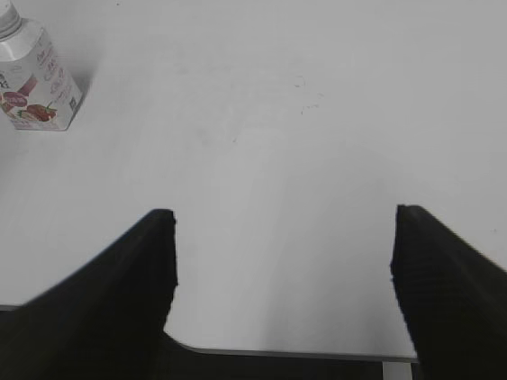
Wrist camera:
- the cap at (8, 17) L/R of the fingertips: Left
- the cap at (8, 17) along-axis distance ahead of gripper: 28.1 cm
